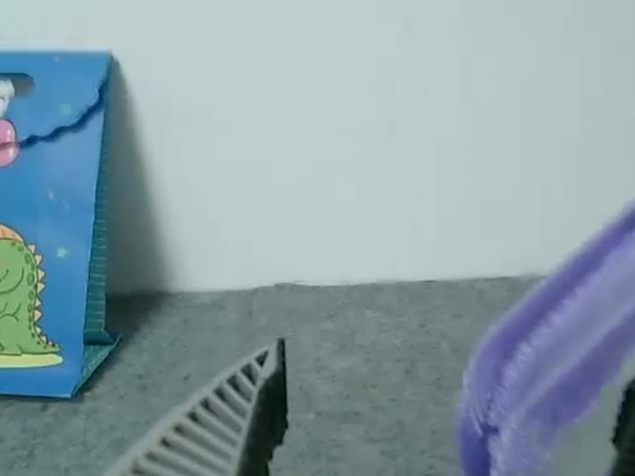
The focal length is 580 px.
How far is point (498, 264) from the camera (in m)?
0.515
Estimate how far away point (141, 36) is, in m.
0.431
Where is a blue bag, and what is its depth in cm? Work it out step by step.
Position in the image: (13, 223)
Endpoints: (21, 53), (21, 394)
Span in pixels = 394 − 53 = 341 px
Actual span ≈ 24.7 cm
Distance from the camera = focal length × actual span / span in pixels = 580 × 24.7 / 341 = 42.0 cm
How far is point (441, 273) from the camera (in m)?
0.520
